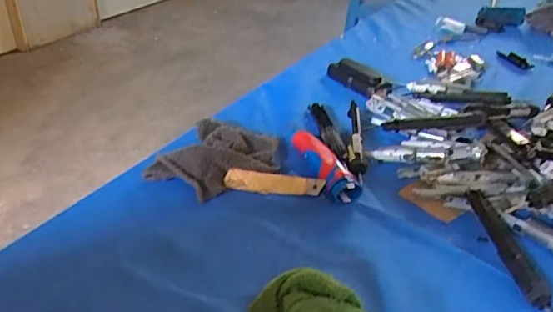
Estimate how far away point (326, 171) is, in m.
0.571
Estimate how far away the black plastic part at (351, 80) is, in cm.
77.6
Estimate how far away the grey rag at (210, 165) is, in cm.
58.6
